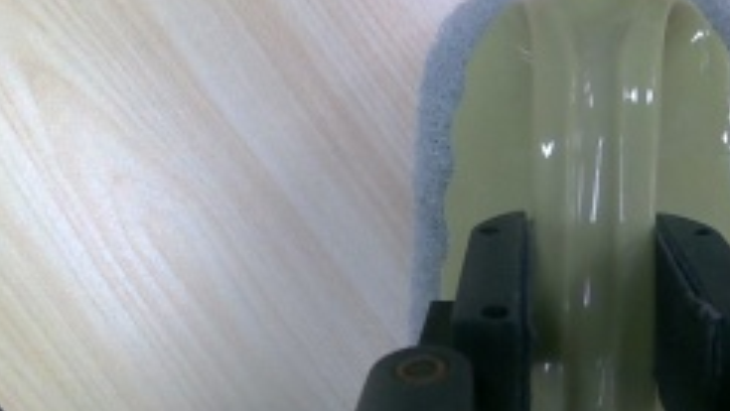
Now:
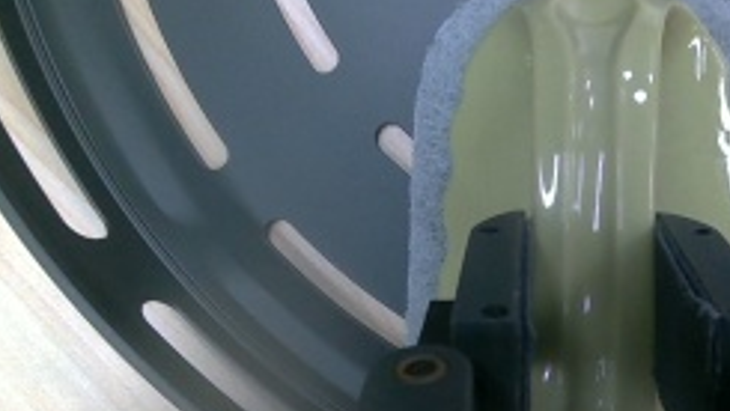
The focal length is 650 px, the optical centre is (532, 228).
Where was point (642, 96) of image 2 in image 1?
moved
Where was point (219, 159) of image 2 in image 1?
out of view
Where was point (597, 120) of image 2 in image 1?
moved
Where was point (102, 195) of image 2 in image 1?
out of view
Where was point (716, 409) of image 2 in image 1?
on the gripper
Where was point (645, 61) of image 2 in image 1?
moved
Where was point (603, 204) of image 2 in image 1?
moved
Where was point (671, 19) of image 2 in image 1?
moved
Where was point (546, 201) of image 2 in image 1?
moved
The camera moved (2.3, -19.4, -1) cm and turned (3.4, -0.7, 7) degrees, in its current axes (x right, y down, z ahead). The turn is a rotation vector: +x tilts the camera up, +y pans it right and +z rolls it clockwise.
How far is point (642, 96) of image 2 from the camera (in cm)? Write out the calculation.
Same point in image 1: it moved, so can't triangulate
Estimated depth ≈ 9.8 cm
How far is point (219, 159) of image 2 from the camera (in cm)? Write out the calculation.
Same point in image 1: out of view, so can't triangulate
Estimated depth ≈ 17.7 cm
